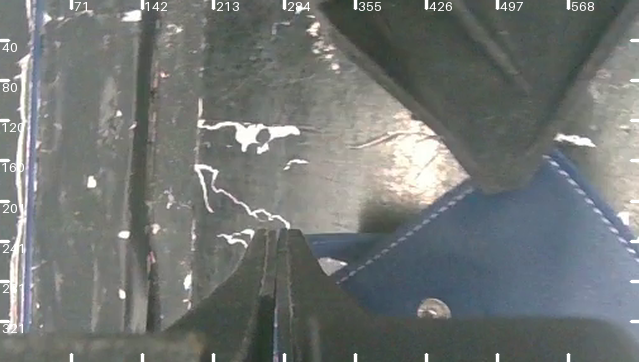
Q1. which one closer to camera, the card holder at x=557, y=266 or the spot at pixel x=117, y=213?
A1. The card holder at x=557, y=266.

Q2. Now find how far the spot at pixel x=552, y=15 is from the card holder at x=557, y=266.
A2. Approx. 8.2 centimeters.

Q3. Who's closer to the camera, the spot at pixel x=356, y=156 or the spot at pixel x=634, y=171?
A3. The spot at pixel x=634, y=171.

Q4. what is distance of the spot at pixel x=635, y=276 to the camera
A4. Approx. 15.5 centimeters.

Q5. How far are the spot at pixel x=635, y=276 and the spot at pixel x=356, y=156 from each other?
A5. Approx. 8.9 centimeters.

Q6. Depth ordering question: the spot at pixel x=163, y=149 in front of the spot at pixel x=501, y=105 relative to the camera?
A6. No.

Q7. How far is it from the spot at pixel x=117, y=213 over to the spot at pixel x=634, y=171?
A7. Approx. 19.8 centimeters.

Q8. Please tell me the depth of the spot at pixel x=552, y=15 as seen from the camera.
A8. Approx. 10.5 centimeters.

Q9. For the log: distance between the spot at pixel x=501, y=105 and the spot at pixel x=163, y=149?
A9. Approx. 15.0 centimeters.

